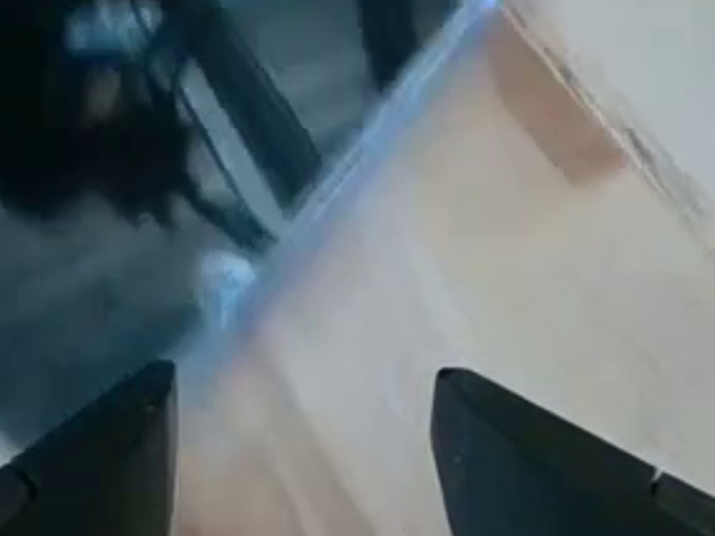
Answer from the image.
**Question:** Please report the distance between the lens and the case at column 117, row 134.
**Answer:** 193mm.

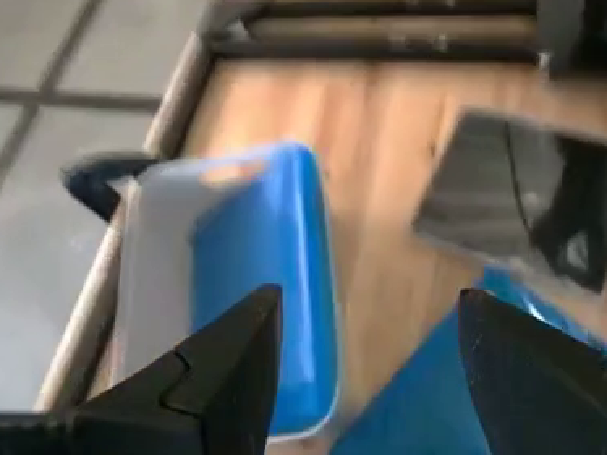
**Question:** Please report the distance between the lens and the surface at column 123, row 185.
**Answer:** 480mm.

